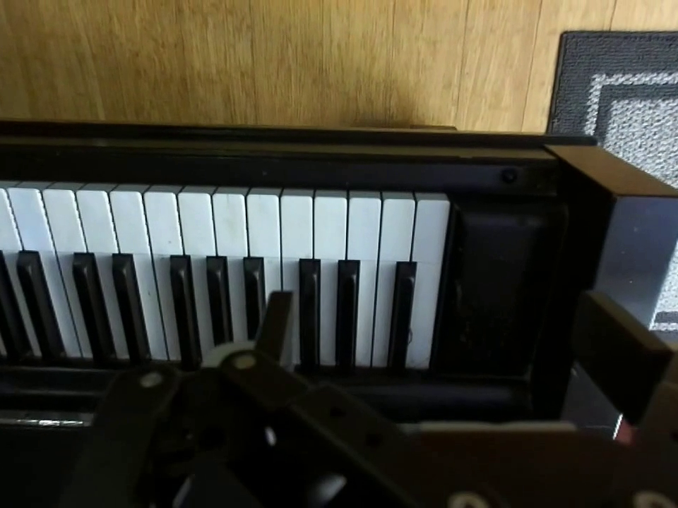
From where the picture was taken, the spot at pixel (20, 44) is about 39.8 in away.
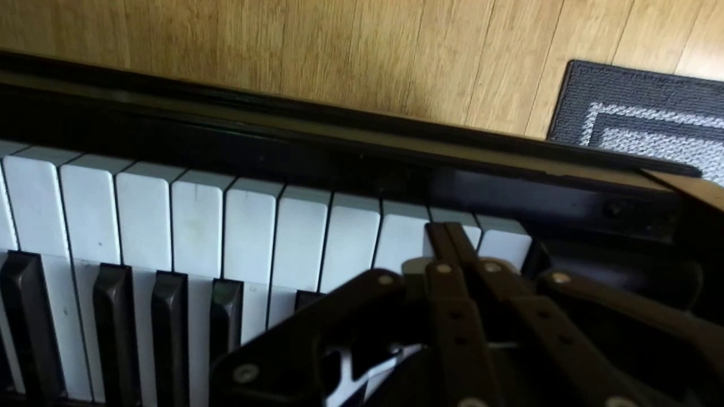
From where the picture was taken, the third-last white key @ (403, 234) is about 7.4 in away.
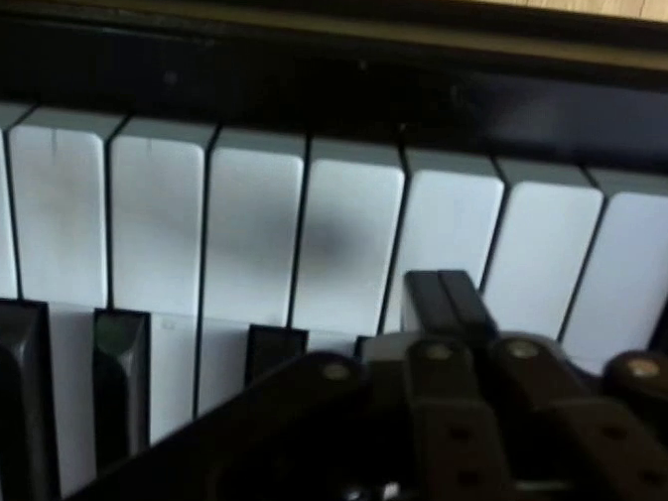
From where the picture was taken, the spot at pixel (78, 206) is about 6.8 in away.
